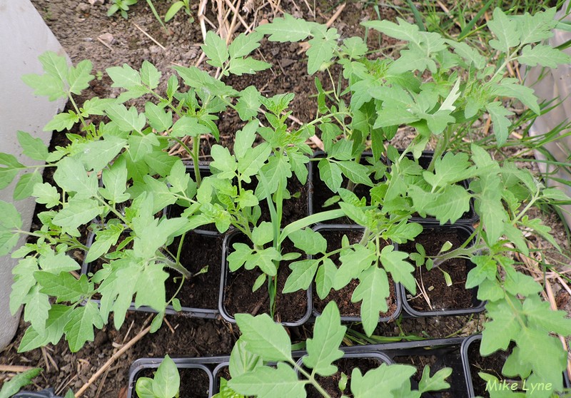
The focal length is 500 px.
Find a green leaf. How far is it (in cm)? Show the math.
Location: (325, 342)
Edge pixels: (319, 374), (333, 302)
Apparent size = sqrt((333 - 319)^2 + (374 - 302)^2) = 73 px
True size ≈ 5.0 cm
Distance from the camera = focal length * true size / apparent size = 500 * 5.0 / 73 = 34.2 cm
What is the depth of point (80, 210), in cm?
38.4
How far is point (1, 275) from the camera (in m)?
0.48
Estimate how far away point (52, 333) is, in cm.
40.7
